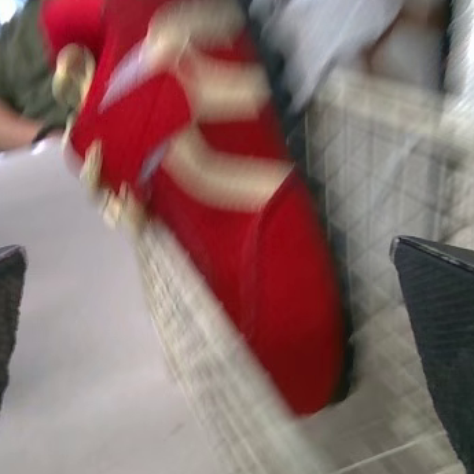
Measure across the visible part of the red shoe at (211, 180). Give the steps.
Real size ≈ 5.1 cm
Edge pixels: (126, 212), (286, 154)
Apparent size = √((286 − 126)² + (212 − 154)²) = 170 px
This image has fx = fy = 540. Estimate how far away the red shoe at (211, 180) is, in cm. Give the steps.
Depth = focal length × real size / apparent size = 540 × 5.1 / 170 = 16.2 cm
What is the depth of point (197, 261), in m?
0.160
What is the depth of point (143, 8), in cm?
15.8
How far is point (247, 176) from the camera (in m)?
0.157
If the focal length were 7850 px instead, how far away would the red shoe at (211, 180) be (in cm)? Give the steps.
Depth = focal length × real size / apparent size = 7850 × 5.1 / 170 = 235.5 cm
